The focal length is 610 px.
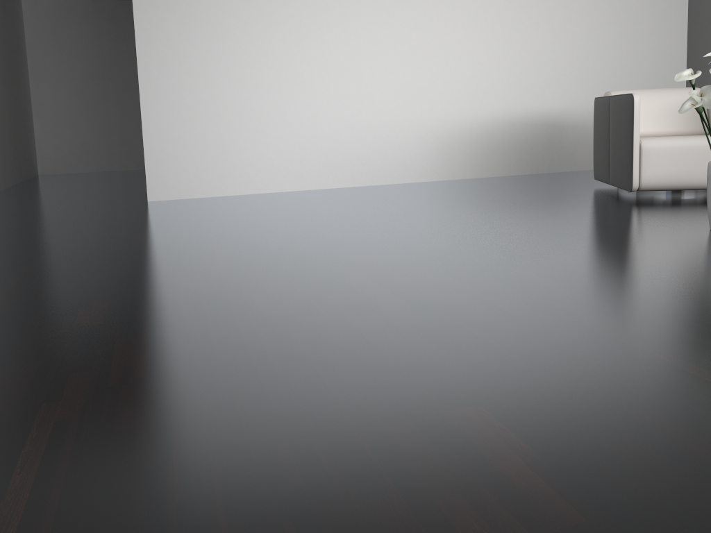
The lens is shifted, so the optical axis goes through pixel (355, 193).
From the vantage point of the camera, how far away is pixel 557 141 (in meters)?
5.76

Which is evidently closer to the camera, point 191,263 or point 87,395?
point 87,395

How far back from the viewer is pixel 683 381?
49.0 inches

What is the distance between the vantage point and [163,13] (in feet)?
15.0

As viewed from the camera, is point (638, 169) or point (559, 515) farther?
point (638, 169)

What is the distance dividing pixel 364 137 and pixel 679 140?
7.83 ft

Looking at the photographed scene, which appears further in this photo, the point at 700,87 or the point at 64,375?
the point at 700,87

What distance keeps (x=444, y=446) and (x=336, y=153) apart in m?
4.15

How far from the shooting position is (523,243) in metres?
2.65

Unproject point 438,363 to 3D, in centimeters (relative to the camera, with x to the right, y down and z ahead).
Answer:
(19, 39, 138)

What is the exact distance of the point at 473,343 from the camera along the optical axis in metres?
1.49

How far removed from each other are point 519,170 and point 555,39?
4.12 feet

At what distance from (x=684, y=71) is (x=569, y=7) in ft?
10.7

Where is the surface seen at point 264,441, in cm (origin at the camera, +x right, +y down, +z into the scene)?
(-16, 44, 107)

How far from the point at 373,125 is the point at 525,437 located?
424 cm

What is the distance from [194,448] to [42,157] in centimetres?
799

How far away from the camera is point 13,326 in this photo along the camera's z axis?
176cm

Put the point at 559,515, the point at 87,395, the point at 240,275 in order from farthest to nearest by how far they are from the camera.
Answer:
the point at 240,275
the point at 87,395
the point at 559,515

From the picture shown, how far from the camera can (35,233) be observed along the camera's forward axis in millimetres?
3377

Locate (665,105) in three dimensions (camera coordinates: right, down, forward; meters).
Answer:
(2.16, -0.61, 4.26)

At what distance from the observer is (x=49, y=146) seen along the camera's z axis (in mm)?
8030

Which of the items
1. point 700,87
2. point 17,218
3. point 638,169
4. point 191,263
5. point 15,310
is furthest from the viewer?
point 700,87

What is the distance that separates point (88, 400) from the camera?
4.13 ft
